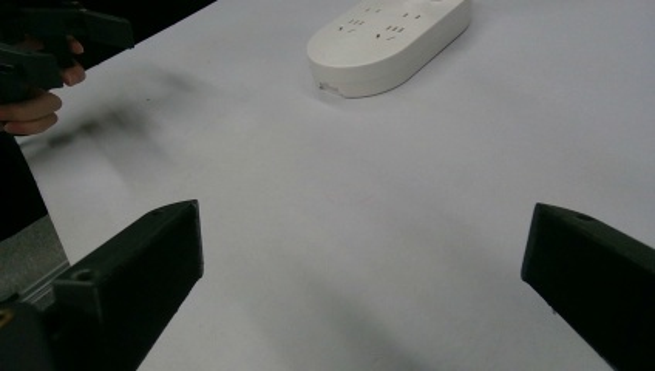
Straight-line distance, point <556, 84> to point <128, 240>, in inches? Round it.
11 in.

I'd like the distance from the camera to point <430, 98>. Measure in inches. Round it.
10 in.

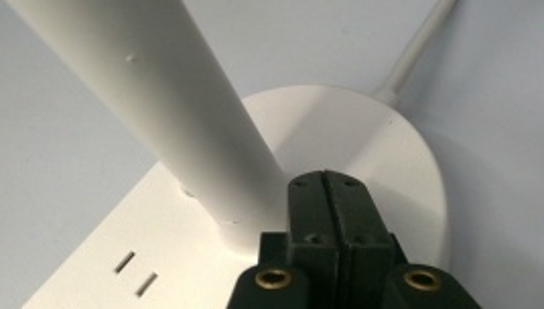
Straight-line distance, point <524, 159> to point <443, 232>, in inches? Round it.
2 in.

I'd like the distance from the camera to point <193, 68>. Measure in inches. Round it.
3 in.

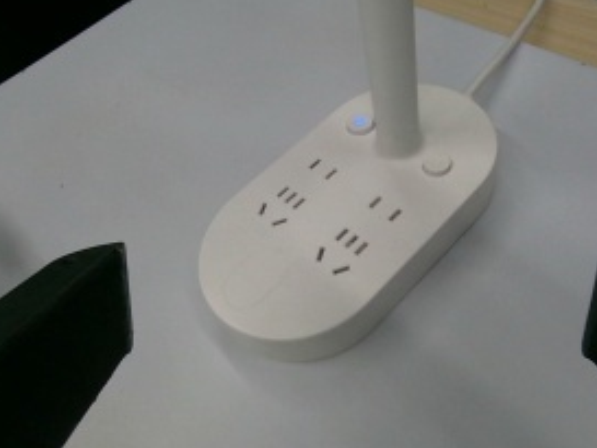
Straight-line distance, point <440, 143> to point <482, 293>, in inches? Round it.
3 in.

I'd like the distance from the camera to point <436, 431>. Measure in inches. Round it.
8 in.

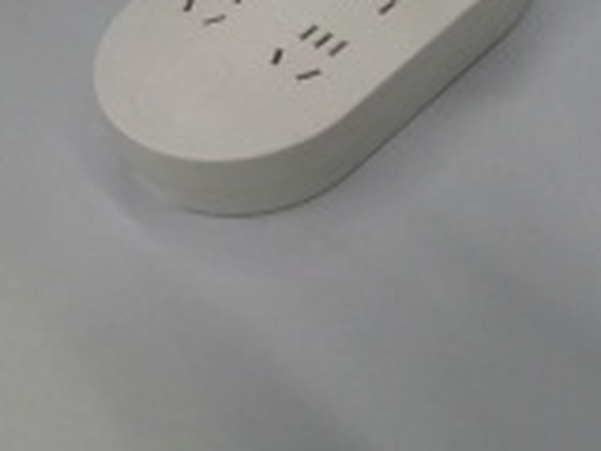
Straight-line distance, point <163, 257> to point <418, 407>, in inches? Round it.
4 in.

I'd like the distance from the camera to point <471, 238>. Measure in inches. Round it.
10 in.

